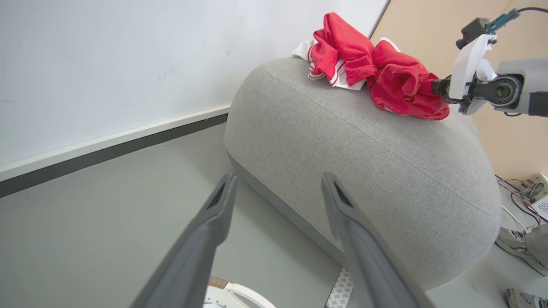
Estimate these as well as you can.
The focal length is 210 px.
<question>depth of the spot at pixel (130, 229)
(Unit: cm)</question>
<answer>Close to 43 centimeters.</answer>
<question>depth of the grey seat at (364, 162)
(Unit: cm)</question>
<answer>Close to 35 centimeters.</answer>
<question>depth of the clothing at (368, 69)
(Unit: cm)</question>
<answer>Close to 38 centimeters.</answer>
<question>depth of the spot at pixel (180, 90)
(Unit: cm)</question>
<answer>Close to 58 centimeters.</answer>
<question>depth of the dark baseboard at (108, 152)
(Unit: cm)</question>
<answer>Close to 52 centimeters.</answer>
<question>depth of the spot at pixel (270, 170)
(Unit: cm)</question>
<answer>Close to 46 centimeters.</answer>
